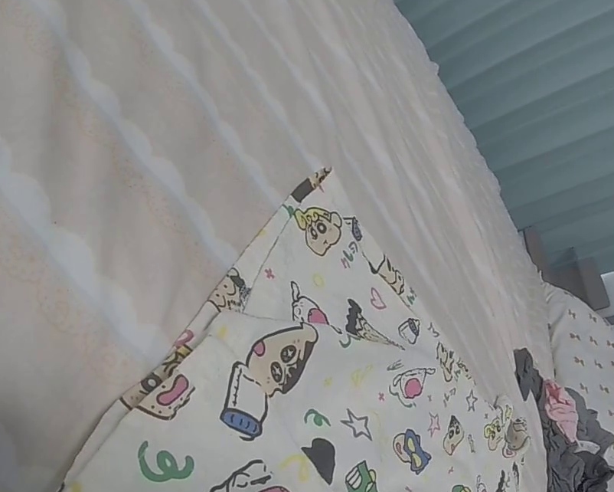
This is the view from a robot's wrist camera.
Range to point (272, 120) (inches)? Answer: 12.8 inches
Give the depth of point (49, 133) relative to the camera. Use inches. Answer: 6.7 inches
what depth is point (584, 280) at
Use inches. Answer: 61.4 inches
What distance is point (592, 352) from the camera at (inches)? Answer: 43.9 inches
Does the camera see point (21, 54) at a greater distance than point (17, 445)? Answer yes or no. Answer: yes
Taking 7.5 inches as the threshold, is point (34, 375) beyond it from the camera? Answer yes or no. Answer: no
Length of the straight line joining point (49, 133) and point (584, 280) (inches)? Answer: 76.9 inches
